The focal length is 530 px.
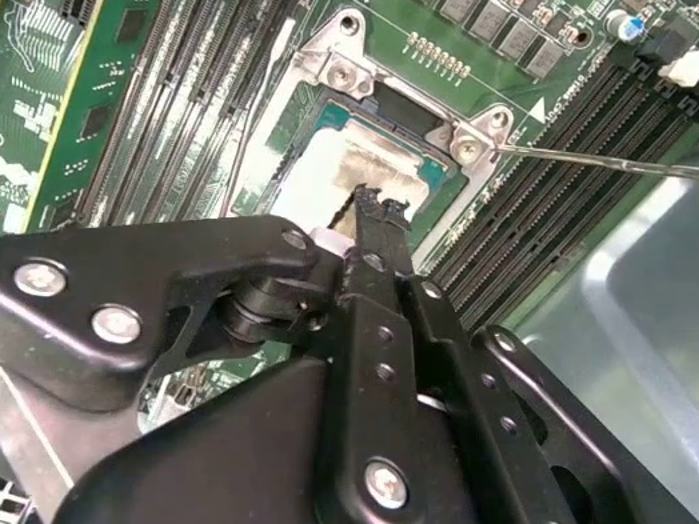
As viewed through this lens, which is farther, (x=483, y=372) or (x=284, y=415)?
(x=483, y=372)

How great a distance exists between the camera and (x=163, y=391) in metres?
0.23

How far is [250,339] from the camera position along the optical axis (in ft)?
0.36

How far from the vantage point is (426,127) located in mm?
170

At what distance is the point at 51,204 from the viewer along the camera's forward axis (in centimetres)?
15.3

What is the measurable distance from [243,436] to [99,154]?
13.1 centimetres

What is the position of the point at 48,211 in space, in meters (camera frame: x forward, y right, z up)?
(0.153, -0.089, 0.015)

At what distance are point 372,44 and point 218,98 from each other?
5.0cm

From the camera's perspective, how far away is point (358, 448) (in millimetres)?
65

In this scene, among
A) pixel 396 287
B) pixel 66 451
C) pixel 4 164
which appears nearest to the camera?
pixel 66 451

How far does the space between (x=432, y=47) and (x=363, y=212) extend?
0.177 ft

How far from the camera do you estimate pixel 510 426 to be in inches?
3.43

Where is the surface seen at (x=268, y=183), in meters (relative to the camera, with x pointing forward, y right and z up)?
(0.177, -0.027, 0.026)

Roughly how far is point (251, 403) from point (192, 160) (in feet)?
0.40

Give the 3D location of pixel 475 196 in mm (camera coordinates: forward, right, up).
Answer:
(185, 44, 23)

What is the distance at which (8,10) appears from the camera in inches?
5.77

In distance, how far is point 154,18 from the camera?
5.70 inches

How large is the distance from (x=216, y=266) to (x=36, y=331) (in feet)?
0.11

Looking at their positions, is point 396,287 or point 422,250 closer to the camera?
point 396,287

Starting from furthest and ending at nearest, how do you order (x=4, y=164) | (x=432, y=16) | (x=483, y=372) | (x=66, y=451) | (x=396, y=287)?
(x=4, y=164)
(x=432, y=16)
(x=396, y=287)
(x=483, y=372)
(x=66, y=451)

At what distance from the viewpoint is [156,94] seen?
0.16m

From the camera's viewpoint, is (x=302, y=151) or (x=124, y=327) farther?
(x=302, y=151)

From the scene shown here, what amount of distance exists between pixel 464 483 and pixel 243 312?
0.173 ft
